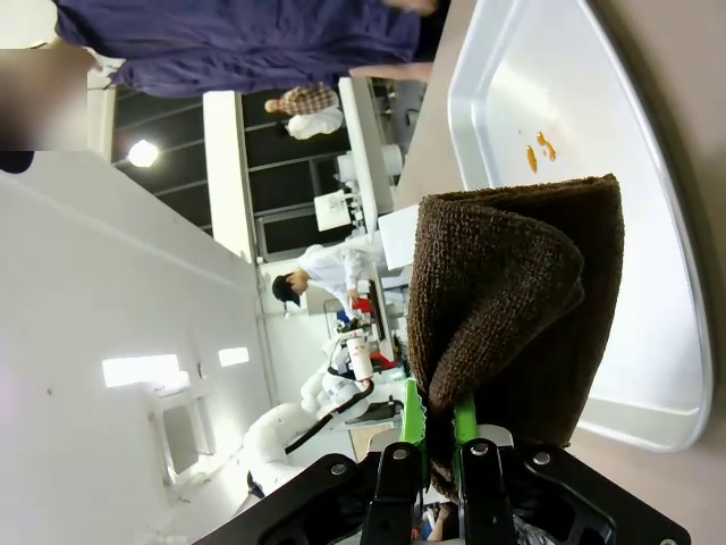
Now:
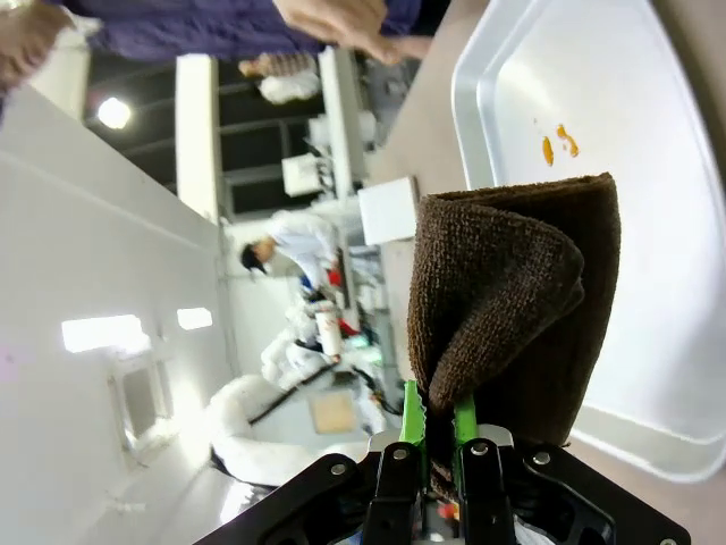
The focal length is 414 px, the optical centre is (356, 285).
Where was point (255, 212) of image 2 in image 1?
[290, 250]
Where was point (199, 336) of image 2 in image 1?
[238, 373]
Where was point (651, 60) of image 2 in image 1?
[603, 55]
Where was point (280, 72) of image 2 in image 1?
[305, 109]
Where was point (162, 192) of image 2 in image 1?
[197, 232]
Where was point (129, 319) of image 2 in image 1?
[169, 358]
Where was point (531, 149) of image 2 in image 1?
[519, 159]
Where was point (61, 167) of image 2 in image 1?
[95, 210]
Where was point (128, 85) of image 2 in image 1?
[156, 127]
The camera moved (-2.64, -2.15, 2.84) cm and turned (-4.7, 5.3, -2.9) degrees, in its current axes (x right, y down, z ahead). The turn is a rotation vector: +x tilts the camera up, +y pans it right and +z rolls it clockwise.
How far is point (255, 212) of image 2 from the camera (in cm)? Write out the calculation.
Match in image 1: (290, 250)
Lens distortion: small
Without the rotation = (290, 250) rotated by (4.7, -5.3, 2.9) degrees = (252, 210)
Disparity in x = 252 - 255 = -3 px, too small to triangulate
Depth by eye ≈ 595.3 cm
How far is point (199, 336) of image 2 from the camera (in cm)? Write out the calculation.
Match in image 1: (238, 373)
Lens distortion: too large to triangulate
Depth by eye ≈ 441.3 cm
